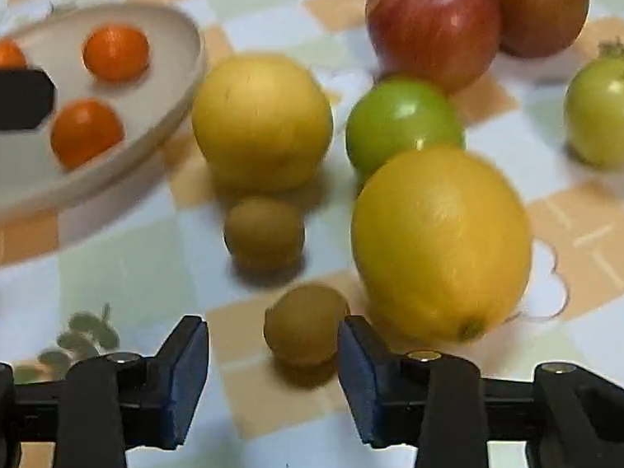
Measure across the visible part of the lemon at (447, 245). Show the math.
True span: about 5.3 cm
Endpoints: (352, 245), (531, 245)
Span in pixels = 531 - 352 = 179 px
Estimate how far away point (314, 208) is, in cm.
24.8
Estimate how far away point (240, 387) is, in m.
0.192
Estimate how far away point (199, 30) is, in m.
0.320
